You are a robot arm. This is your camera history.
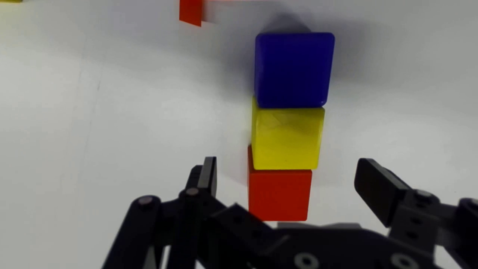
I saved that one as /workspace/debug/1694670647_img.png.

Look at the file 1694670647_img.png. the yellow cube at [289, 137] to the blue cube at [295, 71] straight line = 4.9 centimetres
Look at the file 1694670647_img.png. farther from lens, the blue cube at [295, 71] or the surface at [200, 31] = the surface at [200, 31]
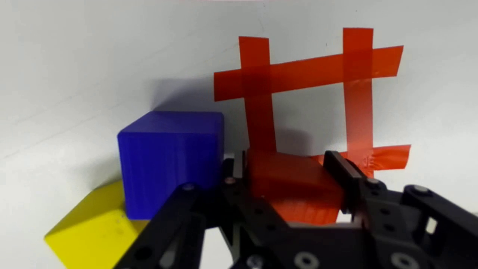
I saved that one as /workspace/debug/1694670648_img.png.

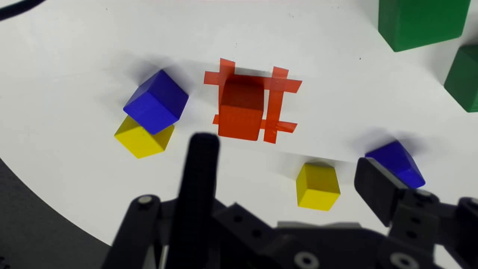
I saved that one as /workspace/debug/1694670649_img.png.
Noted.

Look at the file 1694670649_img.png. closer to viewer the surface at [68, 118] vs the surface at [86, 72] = the surface at [86, 72]
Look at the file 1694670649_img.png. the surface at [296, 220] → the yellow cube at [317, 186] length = 17.6 centimetres
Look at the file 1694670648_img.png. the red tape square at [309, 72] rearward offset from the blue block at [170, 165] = 3.5 centimetres
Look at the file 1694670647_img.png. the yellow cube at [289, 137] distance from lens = 19.0 centimetres
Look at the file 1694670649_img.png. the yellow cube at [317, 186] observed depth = 37.7 centimetres
